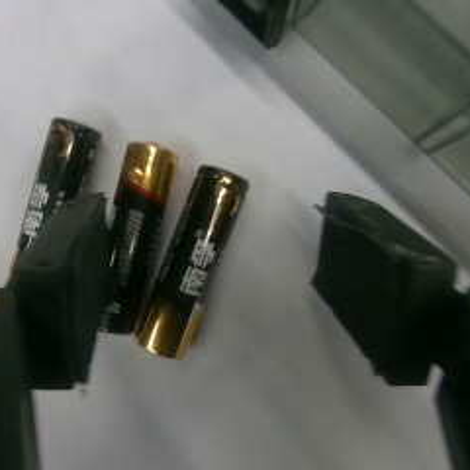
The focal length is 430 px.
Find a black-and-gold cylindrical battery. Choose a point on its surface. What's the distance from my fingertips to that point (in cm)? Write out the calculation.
Where the fingertips would meet: pixel (217, 259), depth ≈ 11.2 cm
Black-and-gold cylindrical battery: pixel (171, 314), depth ≈ 10.9 cm
Forward = object depth − fingertip depth = 10.9 − 11.2 = -0.3 cm
Right of the fingertips ≈ -1.2 cm
Down from the fingertips ≈ 1.4 cm
Total distance = √(forward² + right² + down²) = √((-0.3)² + (-1.2)² + 1.4²) = 1.9 cm
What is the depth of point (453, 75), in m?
0.076
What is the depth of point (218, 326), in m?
0.117
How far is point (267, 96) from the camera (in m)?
0.117
